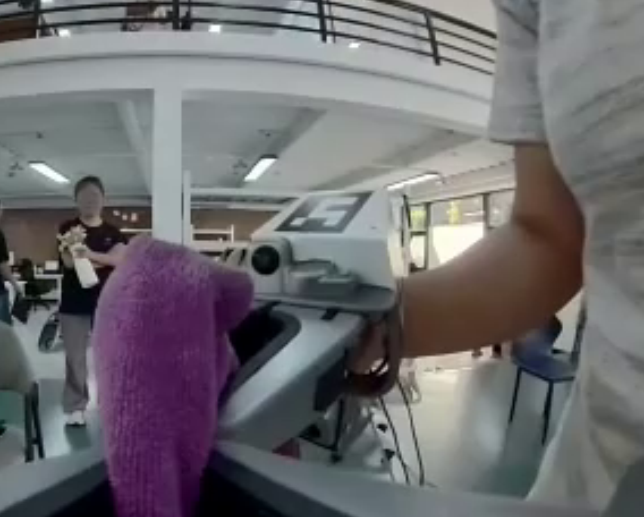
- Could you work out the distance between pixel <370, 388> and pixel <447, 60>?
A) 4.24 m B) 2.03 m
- A
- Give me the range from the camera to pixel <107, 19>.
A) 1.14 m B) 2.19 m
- B
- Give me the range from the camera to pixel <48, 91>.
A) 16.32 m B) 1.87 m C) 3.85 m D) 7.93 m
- B
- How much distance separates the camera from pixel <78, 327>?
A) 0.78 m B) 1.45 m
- B
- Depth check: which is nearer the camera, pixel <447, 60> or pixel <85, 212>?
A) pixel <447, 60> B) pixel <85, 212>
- B
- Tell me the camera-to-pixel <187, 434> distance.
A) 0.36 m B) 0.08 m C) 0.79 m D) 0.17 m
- B
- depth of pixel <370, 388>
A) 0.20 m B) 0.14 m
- A
